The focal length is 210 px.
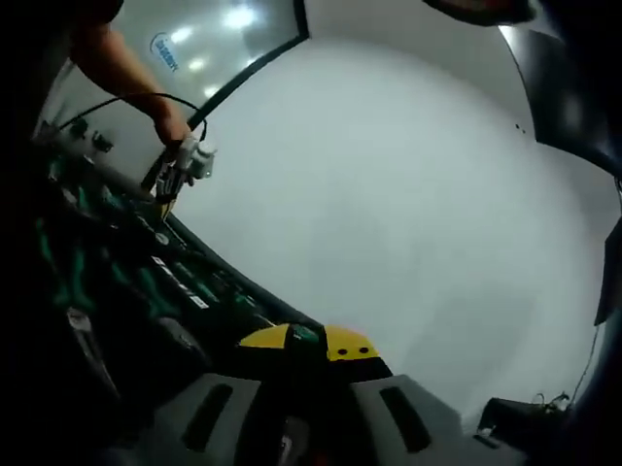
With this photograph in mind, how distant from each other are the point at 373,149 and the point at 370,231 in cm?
33.6

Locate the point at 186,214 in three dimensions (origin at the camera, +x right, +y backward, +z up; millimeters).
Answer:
(-521, -762, 78)

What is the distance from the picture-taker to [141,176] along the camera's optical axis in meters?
0.783

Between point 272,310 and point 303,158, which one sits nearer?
point 272,310

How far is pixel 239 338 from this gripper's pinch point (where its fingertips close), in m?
0.110

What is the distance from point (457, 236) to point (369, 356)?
0.749 metres

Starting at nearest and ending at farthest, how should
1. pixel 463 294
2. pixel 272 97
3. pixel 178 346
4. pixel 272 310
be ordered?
1. pixel 178 346
2. pixel 272 310
3. pixel 463 294
4. pixel 272 97

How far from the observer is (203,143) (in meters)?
0.327

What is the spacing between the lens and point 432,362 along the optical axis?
0.511 metres

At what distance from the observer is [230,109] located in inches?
35.48

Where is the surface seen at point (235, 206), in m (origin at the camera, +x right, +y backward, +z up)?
(-0.276, -0.742, 0.099)

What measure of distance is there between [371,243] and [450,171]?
48.0 centimetres

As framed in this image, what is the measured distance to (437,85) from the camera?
2.710 ft

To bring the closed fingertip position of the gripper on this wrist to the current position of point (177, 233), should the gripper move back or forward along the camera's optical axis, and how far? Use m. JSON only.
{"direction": "forward", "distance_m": 0.267}

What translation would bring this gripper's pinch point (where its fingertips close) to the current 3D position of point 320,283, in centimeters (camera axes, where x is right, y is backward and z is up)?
(2.5, -50.9, -10.8)

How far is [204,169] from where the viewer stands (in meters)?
0.347

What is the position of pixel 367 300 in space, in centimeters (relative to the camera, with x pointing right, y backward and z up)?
(18.6, -60.5, -21.5)

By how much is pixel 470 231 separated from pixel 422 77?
0.994m

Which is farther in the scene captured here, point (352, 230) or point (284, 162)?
point (284, 162)

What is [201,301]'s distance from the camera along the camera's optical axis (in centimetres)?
20.4

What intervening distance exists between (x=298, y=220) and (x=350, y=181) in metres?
0.234

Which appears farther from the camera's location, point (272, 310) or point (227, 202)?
point (227, 202)

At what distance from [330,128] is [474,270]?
0.808 metres

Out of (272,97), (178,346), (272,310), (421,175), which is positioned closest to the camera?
(178,346)

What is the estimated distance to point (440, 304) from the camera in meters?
0.564

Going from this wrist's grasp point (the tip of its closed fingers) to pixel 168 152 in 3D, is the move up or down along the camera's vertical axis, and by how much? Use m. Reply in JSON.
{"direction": "up", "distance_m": 0.215}

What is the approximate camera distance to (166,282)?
181mm
